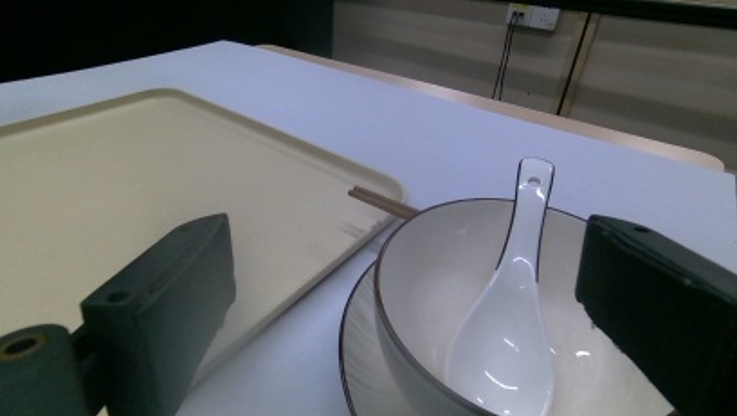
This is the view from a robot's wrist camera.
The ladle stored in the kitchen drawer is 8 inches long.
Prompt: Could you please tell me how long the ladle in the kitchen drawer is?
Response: 8 inches

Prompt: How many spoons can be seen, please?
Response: There is one spoon.

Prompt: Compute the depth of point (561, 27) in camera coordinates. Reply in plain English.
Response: The camera is separated from point (561, 27) by 1.309 m.

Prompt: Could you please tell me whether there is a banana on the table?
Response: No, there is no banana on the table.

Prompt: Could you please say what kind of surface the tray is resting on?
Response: A white tabletop

